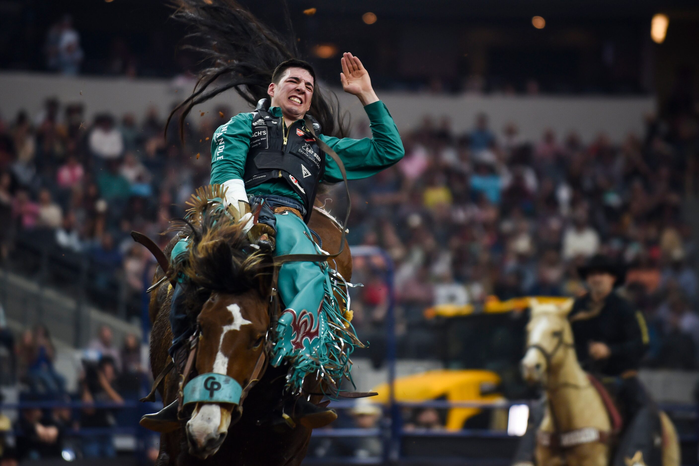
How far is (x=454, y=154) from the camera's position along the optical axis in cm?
3152

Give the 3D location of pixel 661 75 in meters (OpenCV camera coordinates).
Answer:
(6.97, -3.51, 37.84)

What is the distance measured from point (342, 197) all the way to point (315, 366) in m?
17.0

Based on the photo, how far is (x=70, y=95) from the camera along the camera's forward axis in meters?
30.0

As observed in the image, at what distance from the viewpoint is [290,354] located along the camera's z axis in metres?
6.83

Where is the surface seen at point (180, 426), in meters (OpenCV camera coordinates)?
(-0.72, 0.83, 7.22)

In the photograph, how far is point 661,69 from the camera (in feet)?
124

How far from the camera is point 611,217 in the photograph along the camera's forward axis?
29781mm

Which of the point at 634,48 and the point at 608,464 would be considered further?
the point at 634,48

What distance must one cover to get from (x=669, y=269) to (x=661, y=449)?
1366 centimetres

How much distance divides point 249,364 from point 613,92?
101 ft

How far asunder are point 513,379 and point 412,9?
16014mm

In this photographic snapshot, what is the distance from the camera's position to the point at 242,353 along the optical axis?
6.56 m

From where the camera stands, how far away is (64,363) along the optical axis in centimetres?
1984

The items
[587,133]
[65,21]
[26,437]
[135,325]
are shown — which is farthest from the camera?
[587,133]

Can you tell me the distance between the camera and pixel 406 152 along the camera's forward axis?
102ft

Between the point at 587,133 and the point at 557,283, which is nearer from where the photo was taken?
the point at 557,283

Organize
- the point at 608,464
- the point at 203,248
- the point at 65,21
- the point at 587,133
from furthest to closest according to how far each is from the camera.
the point at 587,133
the point at 65,21
the point at 608,464
the point at 203,248

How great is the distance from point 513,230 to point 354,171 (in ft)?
64.0

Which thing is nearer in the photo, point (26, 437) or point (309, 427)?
point (309, 427)

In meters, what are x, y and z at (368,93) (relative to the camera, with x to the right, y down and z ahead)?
(0.10, -0.70, 8.52)

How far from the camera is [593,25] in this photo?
38250mm

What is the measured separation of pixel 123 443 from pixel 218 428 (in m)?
12.3
